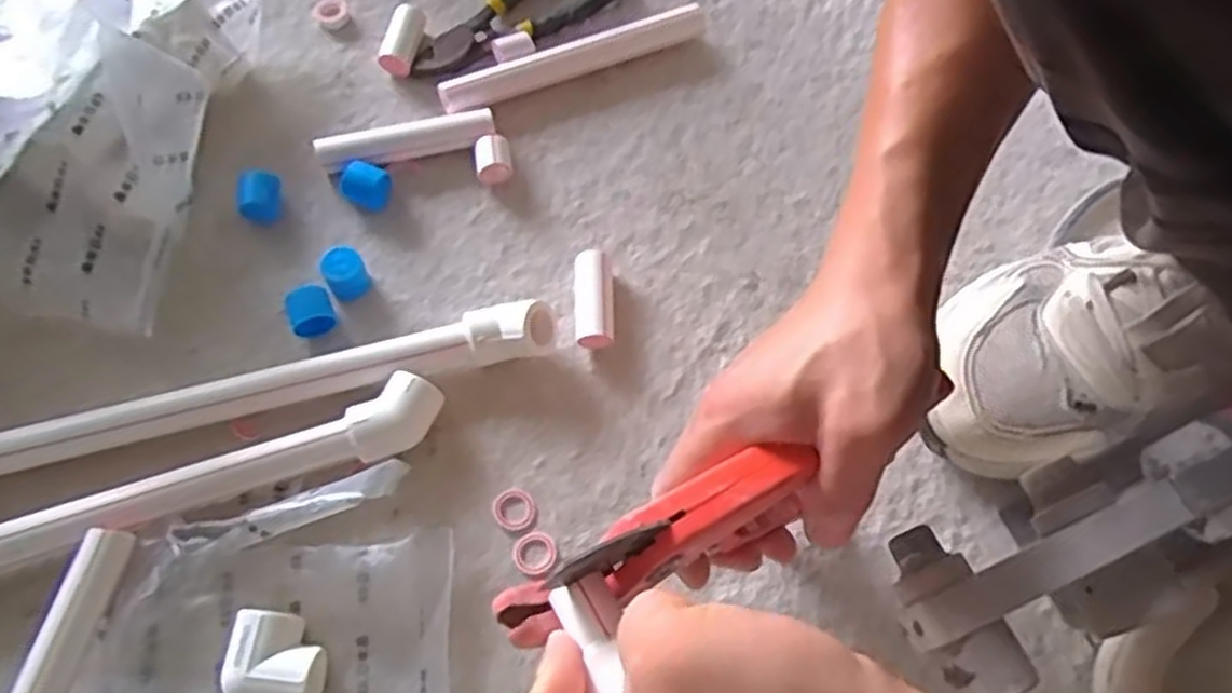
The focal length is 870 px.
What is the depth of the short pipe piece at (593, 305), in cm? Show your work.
Edges: (591, 249), (594, 349)
Real size: about 5.6 cm
Apparent size = sqrt((594 - 591)^2 + (349 - 249)^2) = 100 px
Depth = focal length * real size / apparent size = 870 * 5.6 / 100 = 48.7 cm
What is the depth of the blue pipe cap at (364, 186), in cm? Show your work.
Edges: (336, 186), (392, 186)
Real size: about 3.2 cm
Apparent size = 392 - 336 = 56 px
Depth = focal length * real size / apparent size = 870 * 3.2 / 56 = 49.7 cm
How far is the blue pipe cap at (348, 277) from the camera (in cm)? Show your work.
Edges: (331, 248), (359, 298)
Real size: about 3.1 cm
Apparent size = sqrt((359 - 331)^2 + (298 - 248)^2) = 57 px
Depth = focal length * real size / apparent size = 870 * 3.1 / 57 = 47.3 cm
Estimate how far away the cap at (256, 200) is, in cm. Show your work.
Edges: (260, 169), (260, 224)
Real size: about 3.2 cm
Apparent size = 224 - 169 = 55 px
Depth = focal length * real size / apparent size = 870 * 3.2 / 55 = 50.6 cm
